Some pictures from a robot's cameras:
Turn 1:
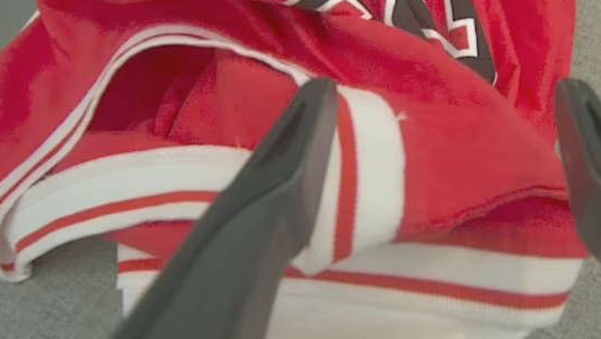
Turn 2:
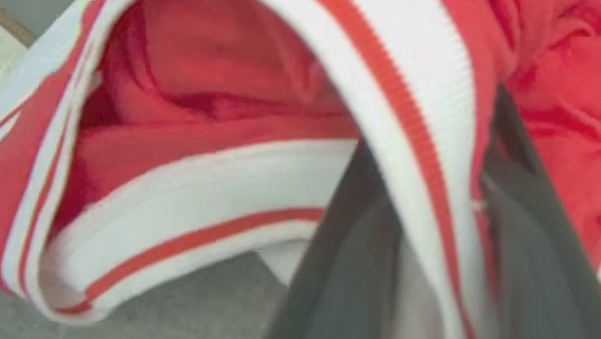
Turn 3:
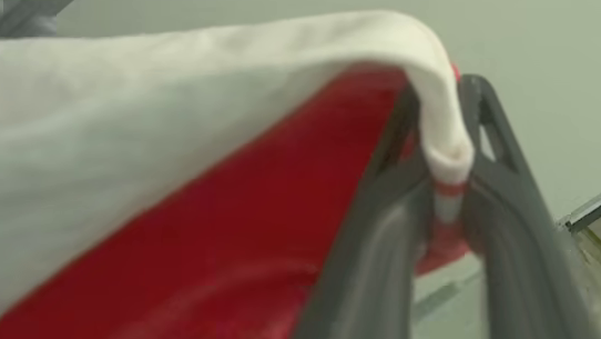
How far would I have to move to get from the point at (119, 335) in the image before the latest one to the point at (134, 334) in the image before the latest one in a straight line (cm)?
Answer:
0.5 cm
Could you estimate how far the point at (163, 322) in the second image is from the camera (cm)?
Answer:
18.3 cm
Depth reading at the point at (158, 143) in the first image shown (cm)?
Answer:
17.4 cm
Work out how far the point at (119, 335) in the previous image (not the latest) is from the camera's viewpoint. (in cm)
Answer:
18.5 cm
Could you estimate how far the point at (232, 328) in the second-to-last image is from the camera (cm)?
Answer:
18.0 cm
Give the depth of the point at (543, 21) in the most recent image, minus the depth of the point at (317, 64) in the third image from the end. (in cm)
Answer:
59.9 cm
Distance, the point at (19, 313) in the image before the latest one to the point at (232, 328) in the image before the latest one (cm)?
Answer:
6.5 cm
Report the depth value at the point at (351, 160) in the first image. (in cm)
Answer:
11.2 cm
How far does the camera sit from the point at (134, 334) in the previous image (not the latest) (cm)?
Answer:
18.4 cm
